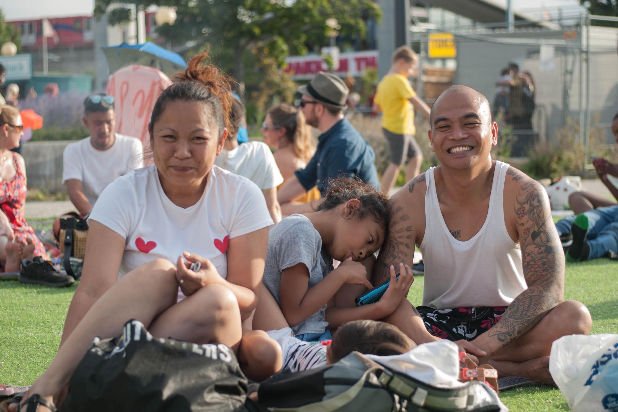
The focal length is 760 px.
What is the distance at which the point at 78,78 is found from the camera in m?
36.5

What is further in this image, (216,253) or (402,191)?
(402,191)

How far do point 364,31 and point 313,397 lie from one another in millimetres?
20512

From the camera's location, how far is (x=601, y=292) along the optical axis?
519 cm

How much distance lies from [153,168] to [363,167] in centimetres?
348

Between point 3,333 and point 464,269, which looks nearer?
point 464,269

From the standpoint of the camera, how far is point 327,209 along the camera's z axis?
11.8ft

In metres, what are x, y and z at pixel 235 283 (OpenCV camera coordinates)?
(-0.29, 0.30, 2.95)

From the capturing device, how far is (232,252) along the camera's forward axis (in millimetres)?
2951

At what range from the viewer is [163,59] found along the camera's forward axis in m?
9.55

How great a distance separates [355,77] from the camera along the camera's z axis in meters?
30.3

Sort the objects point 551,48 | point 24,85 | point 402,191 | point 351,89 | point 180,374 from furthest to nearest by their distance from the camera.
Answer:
point 24,85 → point 351,89 → point 551,48 → point 402,191 → point 180,374

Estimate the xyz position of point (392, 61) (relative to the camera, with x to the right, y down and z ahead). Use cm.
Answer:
(111, -192, 1005)

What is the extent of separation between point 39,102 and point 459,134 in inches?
605

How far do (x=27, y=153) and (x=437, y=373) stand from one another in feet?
38.0

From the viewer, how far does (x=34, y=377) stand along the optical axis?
338 centimetres

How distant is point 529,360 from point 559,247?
51 centimetres

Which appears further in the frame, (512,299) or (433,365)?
(512,299)

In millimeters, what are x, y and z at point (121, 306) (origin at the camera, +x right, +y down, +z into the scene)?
(-621, 332, 2532)

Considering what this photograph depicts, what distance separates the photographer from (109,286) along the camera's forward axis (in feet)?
9.29

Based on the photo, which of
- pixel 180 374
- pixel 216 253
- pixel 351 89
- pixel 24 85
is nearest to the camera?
pixel 180 374

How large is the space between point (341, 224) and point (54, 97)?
1534 centimetres

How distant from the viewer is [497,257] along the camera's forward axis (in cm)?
341
